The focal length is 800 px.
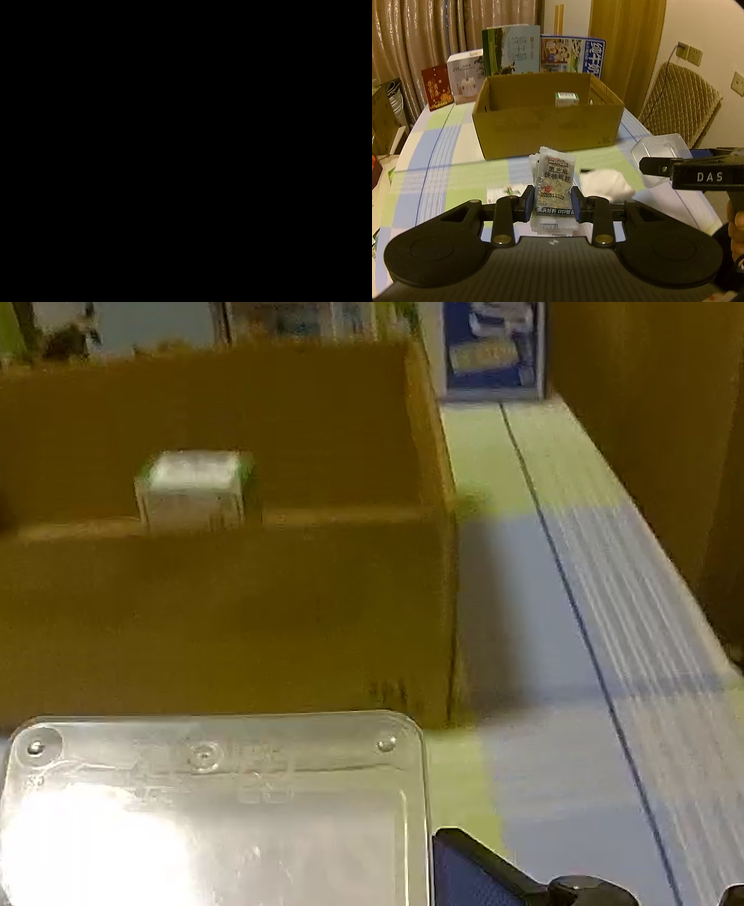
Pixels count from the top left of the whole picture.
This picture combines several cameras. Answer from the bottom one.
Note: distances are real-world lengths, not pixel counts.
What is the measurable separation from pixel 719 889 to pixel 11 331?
2.027ft

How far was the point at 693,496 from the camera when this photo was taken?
2.974ft

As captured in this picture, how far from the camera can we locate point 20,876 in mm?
120

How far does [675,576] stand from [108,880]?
455 millimetres

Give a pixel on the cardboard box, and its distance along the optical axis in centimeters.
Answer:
[144,572], 33.3 centimeters

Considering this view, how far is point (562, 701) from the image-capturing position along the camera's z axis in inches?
16.44

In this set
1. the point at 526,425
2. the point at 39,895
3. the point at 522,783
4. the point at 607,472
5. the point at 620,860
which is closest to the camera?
the point at 39,895

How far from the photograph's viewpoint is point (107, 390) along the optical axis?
0.494 meters

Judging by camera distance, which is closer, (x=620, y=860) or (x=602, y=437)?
(x=620, y=860)

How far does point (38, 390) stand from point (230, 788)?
446 mm

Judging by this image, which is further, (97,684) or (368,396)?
(368,396)

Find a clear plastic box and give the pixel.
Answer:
[209, 858]

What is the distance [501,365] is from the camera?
0.675 meters

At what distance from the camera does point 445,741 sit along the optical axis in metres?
0.399

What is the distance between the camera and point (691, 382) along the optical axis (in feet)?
2.680

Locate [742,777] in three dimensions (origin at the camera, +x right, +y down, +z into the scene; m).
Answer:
(0.191, 0.083, 0.370)

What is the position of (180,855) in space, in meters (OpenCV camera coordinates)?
(-0.030, 0.041, 0.123)

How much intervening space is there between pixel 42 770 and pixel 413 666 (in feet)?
0.823

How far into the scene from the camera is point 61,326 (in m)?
0.582
